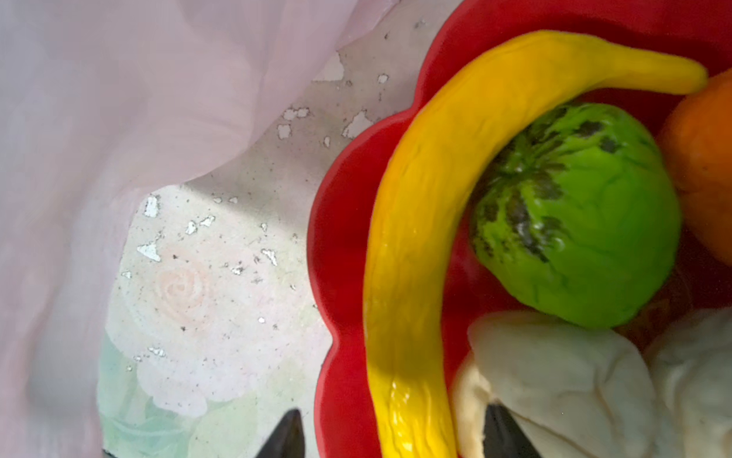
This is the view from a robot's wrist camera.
1. Report the depth value at the yellow banana at (426,200). Report lengths in meters. Leave out the unit.
0.120
2. Range to the spot at pixel (711,204) in meters? Leave out the unit.
0.121
3. What's the camera depth reading for the spot at pixel (421,50) in meters? Leave out the unit.
0.185
4. what depth is the spot at pixel (453,28) at
Report lengths in meters. Leave out the unit.
0.132
5. Between the spot at pixel (490,34) and the spot at pixel (316,294), what's closest to the camera?
spot at pixel (490,34)
6. The spot at pixel (358,78) is how far from the camera in meters? Leave out the unit.
0.195
